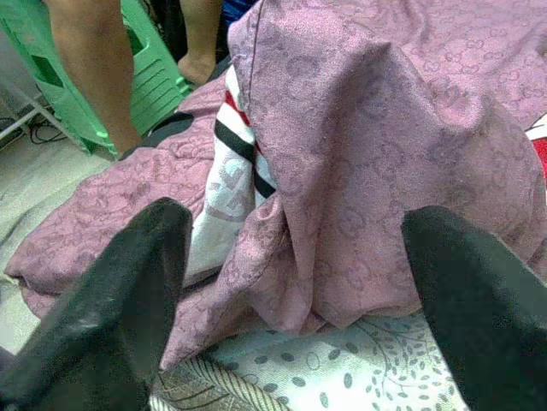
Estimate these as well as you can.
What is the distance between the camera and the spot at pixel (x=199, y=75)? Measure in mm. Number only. 1015
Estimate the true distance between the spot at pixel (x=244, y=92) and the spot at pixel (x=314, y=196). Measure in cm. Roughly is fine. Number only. 5
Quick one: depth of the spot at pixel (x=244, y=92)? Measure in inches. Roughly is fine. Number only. 5
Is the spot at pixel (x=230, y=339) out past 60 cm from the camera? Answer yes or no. No
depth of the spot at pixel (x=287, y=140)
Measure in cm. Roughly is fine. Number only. 13
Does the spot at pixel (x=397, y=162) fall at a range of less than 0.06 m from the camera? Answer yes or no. No
